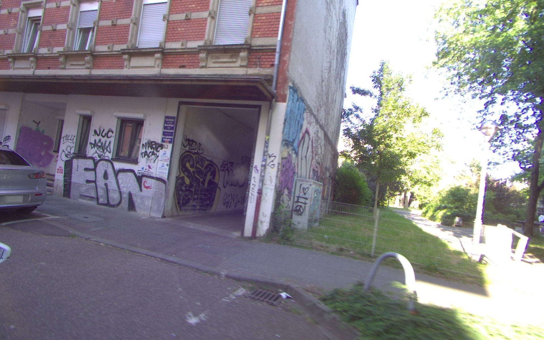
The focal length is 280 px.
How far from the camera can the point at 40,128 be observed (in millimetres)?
11164

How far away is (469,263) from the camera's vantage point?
6.84 m

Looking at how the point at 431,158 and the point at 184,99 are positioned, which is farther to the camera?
the point at 431,158

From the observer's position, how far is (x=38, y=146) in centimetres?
1115

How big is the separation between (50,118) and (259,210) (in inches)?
402

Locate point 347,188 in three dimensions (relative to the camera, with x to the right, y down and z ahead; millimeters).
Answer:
(4678, 673, 17526)

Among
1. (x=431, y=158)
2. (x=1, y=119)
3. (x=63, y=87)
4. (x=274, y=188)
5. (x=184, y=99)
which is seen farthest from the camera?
(x=431, y=158)

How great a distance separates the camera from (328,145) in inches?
548

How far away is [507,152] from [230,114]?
19.6m

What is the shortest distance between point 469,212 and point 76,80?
25.4 metres

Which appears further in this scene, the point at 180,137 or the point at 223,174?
the point at 223,174

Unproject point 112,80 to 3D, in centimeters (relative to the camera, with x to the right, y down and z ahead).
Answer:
(-429, -249, 748)

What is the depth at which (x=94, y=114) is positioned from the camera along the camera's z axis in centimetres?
924

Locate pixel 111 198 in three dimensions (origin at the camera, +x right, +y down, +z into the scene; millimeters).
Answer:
(-5041, 626, 8730)

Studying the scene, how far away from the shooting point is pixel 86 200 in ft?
29.9

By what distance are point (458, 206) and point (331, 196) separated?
1568cm

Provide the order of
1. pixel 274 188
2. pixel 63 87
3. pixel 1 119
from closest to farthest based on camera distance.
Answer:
pixel 274 188 → pixel 63 87 → pixel 1 119

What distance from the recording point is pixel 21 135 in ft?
35.0

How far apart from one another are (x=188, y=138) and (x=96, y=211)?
10.8ft

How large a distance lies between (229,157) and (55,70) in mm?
6876

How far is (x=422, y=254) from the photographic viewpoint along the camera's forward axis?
7.06m

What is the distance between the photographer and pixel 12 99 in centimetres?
1070

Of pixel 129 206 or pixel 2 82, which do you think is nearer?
pixel 129 206
